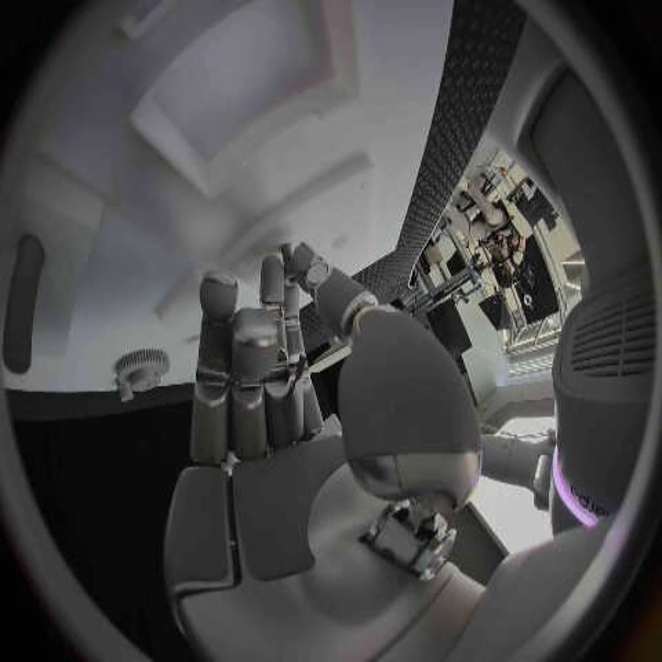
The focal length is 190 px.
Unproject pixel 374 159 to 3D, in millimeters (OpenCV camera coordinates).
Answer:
(31, -88, 98)

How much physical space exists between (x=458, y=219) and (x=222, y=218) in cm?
262.5

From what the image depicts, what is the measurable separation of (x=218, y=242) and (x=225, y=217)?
0.016 m

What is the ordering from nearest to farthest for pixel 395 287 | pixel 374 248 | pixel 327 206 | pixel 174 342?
pixel 327 206
pixel 174 342
pixel 374 248
pixel 395 287

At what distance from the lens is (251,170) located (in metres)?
0.071

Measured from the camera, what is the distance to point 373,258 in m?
0.239

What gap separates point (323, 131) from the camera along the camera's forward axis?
0.230 ft

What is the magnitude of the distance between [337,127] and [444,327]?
1256mm

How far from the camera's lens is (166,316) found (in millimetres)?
115

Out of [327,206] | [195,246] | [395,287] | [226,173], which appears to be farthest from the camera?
[395,287]

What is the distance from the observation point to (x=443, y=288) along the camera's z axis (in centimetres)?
105.0

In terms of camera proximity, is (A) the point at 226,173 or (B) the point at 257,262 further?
(B) the point at 257,262

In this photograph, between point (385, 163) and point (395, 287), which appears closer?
point (385, 163)

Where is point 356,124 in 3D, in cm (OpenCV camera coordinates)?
(1.6, -8.6, 7.3)

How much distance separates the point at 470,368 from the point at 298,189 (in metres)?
3.897

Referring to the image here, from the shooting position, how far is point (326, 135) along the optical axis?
0.073 meters

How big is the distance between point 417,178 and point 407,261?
0.209 m

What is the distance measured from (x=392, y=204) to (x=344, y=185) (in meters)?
0.069

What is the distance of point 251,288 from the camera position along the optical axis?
0.503ft

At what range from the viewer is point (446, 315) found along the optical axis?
1.081m

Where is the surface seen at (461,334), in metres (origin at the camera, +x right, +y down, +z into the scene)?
(0.892, 0.023, 1.031)

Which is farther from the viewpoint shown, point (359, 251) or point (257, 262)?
point (359, 251)

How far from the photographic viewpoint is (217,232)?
0.090 metres
